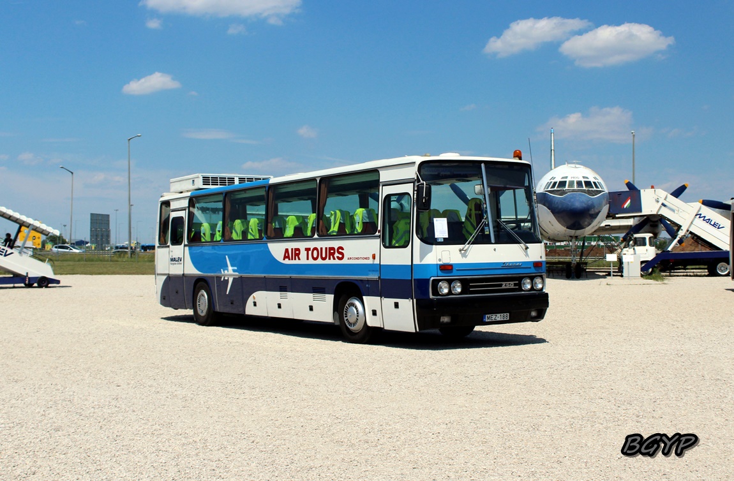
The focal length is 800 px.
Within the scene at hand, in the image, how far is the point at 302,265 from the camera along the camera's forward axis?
1396 centimetres

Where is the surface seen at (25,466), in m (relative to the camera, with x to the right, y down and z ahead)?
(-2.39, 1.58, 5.61)

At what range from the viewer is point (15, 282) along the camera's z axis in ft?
102

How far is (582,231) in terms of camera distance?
110 feet

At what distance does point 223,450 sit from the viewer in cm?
596

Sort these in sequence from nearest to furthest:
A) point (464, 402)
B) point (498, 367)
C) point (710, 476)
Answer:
point (710, 476) < point (464, 402) < point (498, 367)

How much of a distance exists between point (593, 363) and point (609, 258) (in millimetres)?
26130

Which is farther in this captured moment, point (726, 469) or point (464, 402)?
point (464, 402)

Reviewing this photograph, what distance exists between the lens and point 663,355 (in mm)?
10773

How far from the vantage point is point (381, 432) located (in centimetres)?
648

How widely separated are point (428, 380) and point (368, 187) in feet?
14.8

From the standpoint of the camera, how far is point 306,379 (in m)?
9.14

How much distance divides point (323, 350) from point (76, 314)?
9.32 meters

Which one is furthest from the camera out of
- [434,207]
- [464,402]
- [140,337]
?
[140,337]

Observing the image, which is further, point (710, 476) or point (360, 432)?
point (360, 432)

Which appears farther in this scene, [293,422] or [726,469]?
[293,422]

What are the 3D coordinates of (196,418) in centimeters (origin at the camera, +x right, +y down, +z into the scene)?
(-152, 158, 713)

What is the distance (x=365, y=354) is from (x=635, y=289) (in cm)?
1786

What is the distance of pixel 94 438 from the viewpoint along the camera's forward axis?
6391 millimetres

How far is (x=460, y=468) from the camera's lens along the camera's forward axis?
5.37 m

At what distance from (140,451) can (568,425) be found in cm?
339

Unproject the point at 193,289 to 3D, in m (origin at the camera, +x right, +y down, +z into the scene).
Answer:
(-3.82, 1.09, 17.58)

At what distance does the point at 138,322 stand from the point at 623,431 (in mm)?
12687
